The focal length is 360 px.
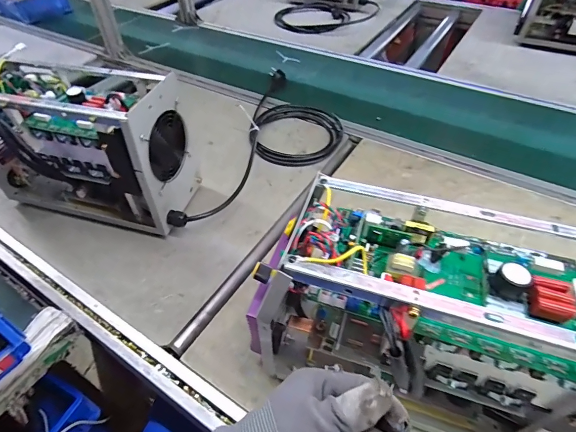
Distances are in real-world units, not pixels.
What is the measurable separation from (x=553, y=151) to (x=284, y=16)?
102.2cm

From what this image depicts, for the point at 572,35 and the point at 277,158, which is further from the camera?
the point at 572,35

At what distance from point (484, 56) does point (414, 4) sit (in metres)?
0.53

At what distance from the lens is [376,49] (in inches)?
47.65

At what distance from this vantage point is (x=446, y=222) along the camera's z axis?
660 mm

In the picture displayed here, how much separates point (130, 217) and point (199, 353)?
11.65 inches

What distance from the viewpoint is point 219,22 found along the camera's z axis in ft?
4.43

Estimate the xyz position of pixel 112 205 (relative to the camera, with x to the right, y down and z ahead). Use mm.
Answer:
(-317, -19, 635)

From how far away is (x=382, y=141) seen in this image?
2.732 feet

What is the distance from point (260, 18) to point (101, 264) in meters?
1.14

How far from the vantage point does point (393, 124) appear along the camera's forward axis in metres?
0.88

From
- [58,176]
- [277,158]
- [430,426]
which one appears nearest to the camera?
[430,426]

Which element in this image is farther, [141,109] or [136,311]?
[136,311]

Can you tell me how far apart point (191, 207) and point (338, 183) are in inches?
14.89

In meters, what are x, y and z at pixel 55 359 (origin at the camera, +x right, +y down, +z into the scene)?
(-0.319, 0.196, 0.479)

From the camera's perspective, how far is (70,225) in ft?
2.14

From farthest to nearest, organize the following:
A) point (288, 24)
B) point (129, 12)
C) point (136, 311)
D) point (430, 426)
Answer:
point (129, 12)
point (288, 24)
point (136, 311)
point (430, 426)

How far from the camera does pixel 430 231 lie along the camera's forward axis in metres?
0.36

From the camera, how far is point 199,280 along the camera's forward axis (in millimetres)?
568

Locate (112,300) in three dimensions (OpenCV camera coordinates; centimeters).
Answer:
(-26.9, 12.9, 53.8)

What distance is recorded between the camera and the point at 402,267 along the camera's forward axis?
32.5cm
